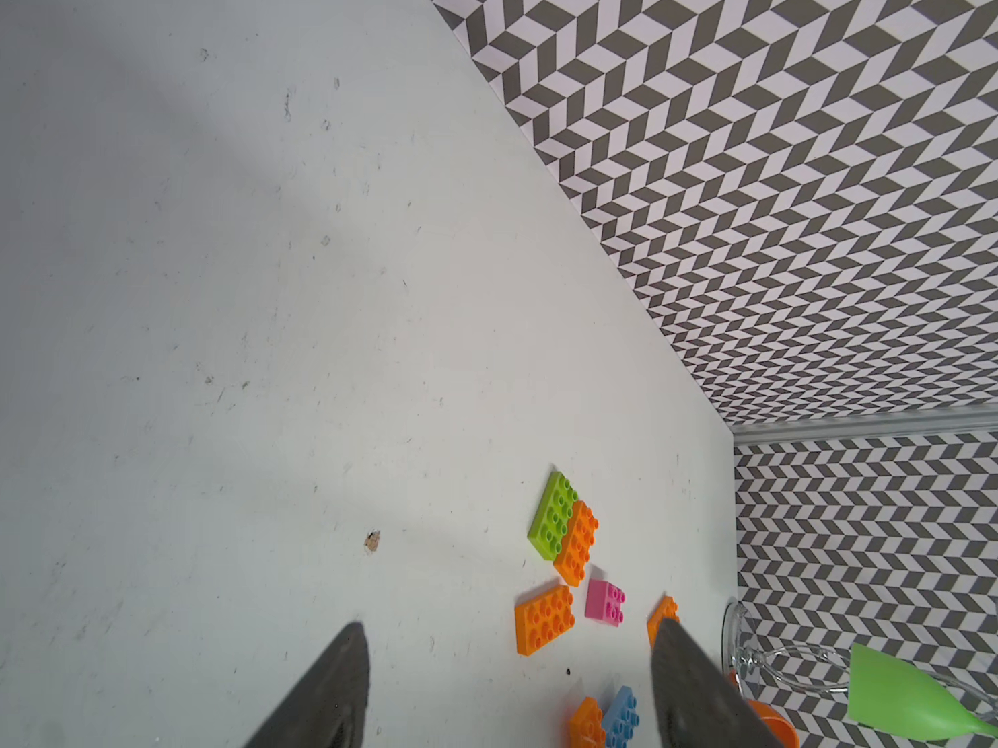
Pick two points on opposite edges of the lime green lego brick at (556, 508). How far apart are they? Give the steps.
True size ≈ 6.4 cm
Endpoints: (540, 553), (567, 479)
Size in pixels = √((567 - 540)² + (553 - 479)²) = 79 px
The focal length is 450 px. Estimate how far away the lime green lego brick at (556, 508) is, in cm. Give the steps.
Depth = focal length × true size / size in pixels = 450 × 6.4 / 79 = 36.5 cm
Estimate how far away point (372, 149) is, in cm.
29.8
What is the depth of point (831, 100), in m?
0.390
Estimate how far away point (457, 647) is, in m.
0.298
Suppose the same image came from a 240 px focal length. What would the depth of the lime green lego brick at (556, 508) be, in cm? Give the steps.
Depth = focal length × true size / size in pixels = 240 × 6.4 / 79 = 19.4 cm
